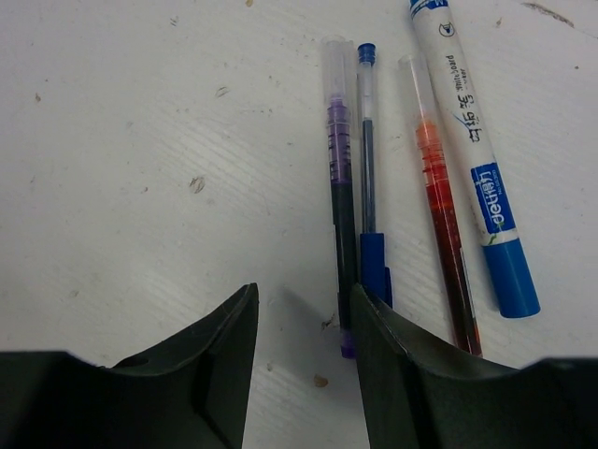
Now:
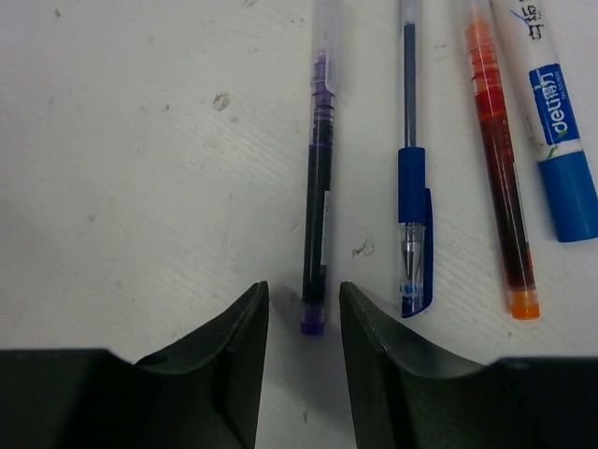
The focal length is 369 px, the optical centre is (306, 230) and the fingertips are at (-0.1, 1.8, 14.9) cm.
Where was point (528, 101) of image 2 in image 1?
[471, 193]
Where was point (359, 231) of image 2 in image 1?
[327, 305]
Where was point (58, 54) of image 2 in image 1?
[39, 136]
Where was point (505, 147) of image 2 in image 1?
[453, 234]
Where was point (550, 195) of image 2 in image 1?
[493, 276]
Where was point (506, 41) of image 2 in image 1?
[451, 140]
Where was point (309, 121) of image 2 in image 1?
[279, 204]
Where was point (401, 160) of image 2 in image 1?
[362, 244]
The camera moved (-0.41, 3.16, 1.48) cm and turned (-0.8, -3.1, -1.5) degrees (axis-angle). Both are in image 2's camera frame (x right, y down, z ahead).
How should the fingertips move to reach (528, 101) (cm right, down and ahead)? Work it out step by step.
Match in image 1: (471, 193)
Lens distortion: small
Without the rotation = (471, 193) rotated by (0.8, 3.1, 1.5) degrees = (497, 191)
Parallax in y = 191 - 101 = 90 px
Pixels from centre = 191 - 230 = -39 px
Depth = (focal length * move down - pixels from centre * move ahead) / parallax = (369 * 3.16 - (-39) * 1.48) / 90 = (1166.04 - (-57.72)) / 90 = 1223.76 / 90 = 13.6 cm
Right of the camera ≈ 8.3 cm
Down from the camera ≈ -4.9 cm
From the fingertips = (right, down, depth) - fingertips = (8.3, -4.9, 13.6) - (-0.1, 1.8, 14.9) = (8.4, -6.7, -1.3) cm
If I closed now, would that point be between the fingertips? no
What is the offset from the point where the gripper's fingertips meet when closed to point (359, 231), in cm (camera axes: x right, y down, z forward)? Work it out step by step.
Match in image 1: (327, 305)
Lens distortion: small
Without the rotation = (327, 305) rotated by (0.8, 3.1, 1.5) degrees = (345, 301)
Parallax in y = 301 - 231 = 70 px
Pixels from centre = 301 - 230 = 71 px
Depth = (focal length * move down - pixels from centre * move ahead) / parallax = (369 * 3.16 - 71 * 1.48) / 70 = (1166.04 - 105.08) / 70 = 1060.96 / 70 = 15.2 cm
Right of the camera = (x - centre x) * depth / focal length = (359 - 306) * 15.2 / 369 = 2.2 cm
Down from the camera = (y - centre y) * depth / focal length = (231 - 230) * 15.2 / 369 = 0.0 cm
From the fingertips = (right, down, depth) - fingertips = (2.2, 0.0, 15.2) - (-0.1, 1.8, 14.9) = (2.3, -1.8, 0.3) cm
If I closed now, would that point be between the fingertips? maybe
